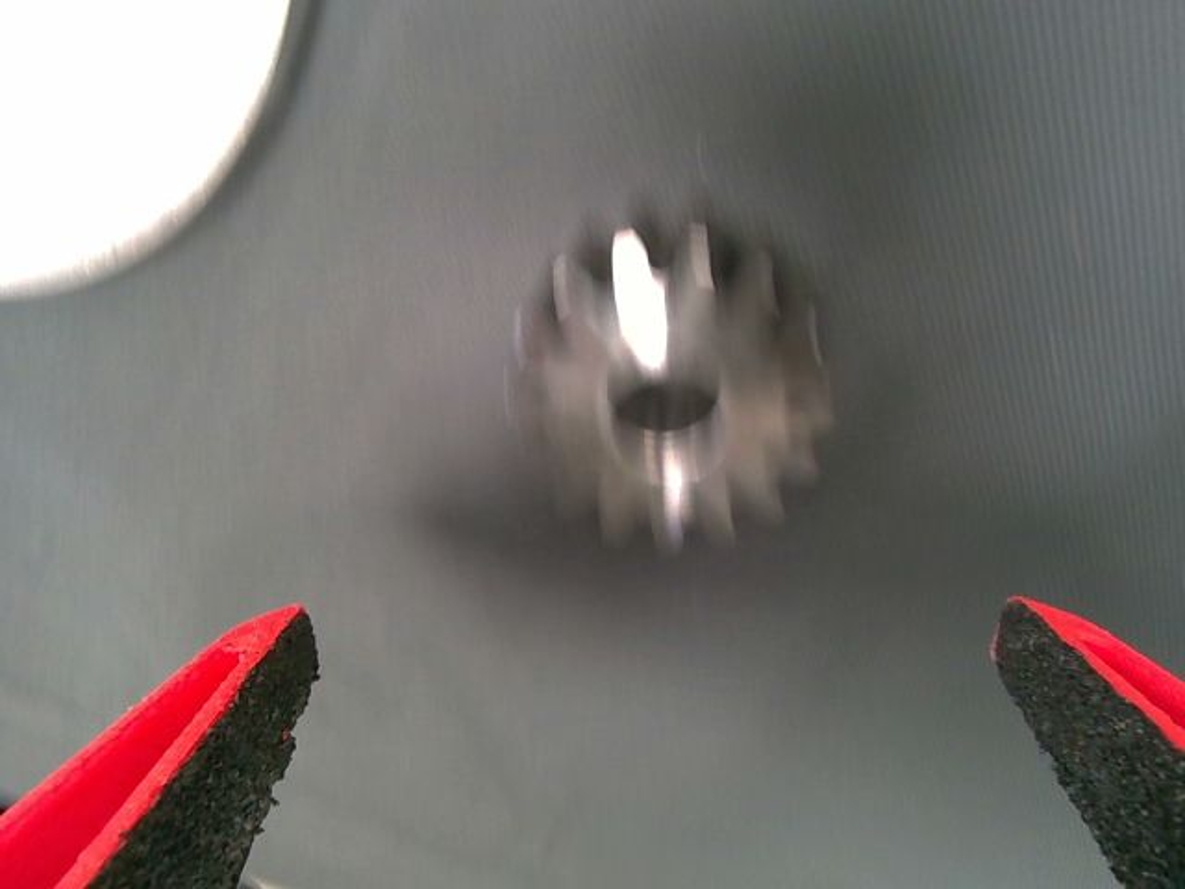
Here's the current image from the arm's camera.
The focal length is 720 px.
The width across the silver planetary gear @ <673, 388> works out to 51 mm.
The silver planetary gear @ <673, 388> sits 117 mm from the camera.
